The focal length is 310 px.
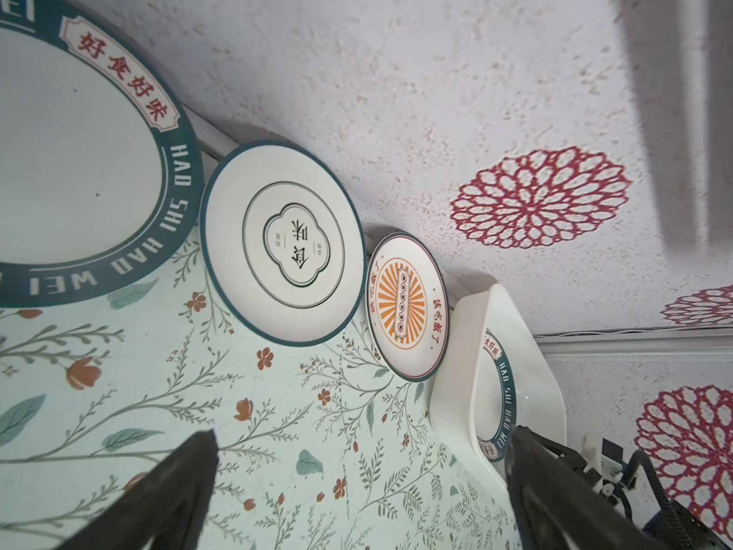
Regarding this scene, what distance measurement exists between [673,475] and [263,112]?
803mm

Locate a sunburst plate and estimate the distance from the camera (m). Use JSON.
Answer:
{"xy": [405, 304], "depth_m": 0.408}

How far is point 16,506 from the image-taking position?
0.15 m

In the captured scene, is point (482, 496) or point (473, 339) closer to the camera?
point (473, 339)

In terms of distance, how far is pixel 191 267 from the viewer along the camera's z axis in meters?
0.23

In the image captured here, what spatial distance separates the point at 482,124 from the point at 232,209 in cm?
22.1

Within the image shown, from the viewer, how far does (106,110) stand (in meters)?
0.20

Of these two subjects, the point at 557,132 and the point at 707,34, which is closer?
the point at 707,34

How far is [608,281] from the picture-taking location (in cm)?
46.6

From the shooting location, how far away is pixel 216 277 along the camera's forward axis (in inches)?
8.89

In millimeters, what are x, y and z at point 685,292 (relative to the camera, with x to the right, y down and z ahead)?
(462, 23, 457)

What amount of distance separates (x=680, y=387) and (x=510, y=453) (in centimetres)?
70.9

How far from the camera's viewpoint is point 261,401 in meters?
0.25

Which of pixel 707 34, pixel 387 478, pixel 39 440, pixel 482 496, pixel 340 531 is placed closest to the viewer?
pixel 39 440

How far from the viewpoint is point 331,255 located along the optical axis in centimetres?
33.0

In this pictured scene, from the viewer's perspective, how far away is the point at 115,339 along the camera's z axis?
7.61 inches

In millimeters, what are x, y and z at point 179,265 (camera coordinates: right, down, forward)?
(-141, -7, 228)

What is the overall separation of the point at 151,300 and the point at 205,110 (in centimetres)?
17.1

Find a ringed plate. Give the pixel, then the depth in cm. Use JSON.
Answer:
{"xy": [284, 238], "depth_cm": 28.9}
